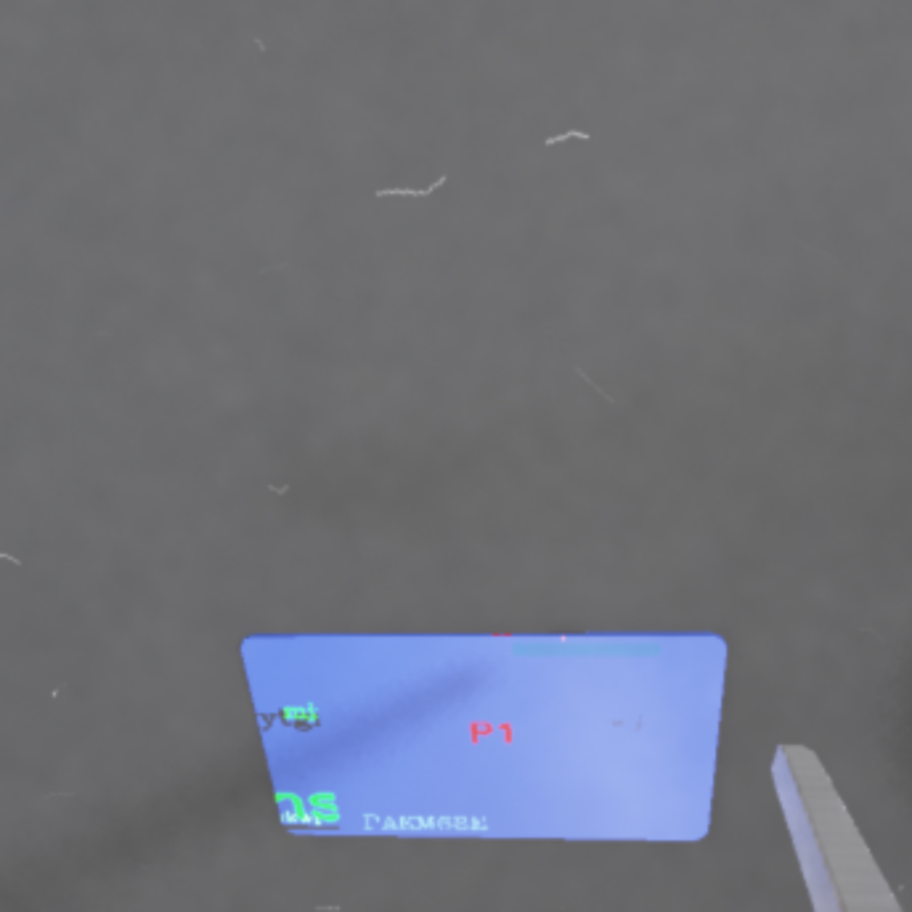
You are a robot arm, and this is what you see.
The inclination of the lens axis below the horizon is 58°.
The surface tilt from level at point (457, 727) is 0°.
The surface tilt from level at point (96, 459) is 0°.
